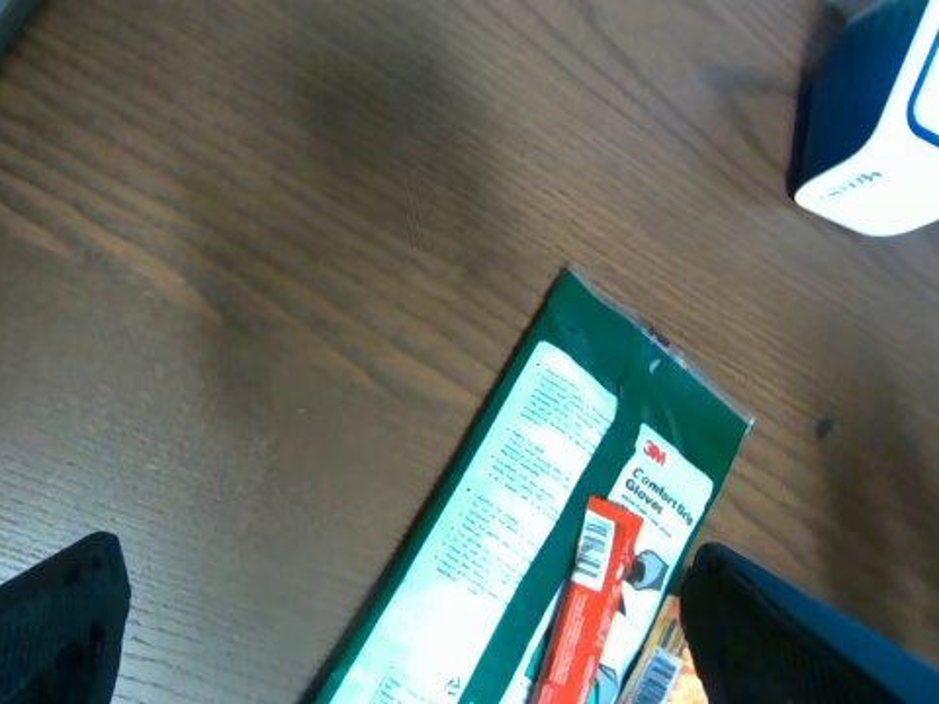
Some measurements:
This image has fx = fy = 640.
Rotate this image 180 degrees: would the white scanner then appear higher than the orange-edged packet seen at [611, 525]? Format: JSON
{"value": "no"}
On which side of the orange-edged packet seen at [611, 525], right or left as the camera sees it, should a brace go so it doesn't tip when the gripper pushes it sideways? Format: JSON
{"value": "right"}
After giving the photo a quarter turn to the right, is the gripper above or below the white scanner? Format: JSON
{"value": "above"}
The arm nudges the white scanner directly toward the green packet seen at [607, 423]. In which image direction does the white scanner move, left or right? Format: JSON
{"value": "left"}
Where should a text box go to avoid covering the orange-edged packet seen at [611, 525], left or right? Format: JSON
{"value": "left"}
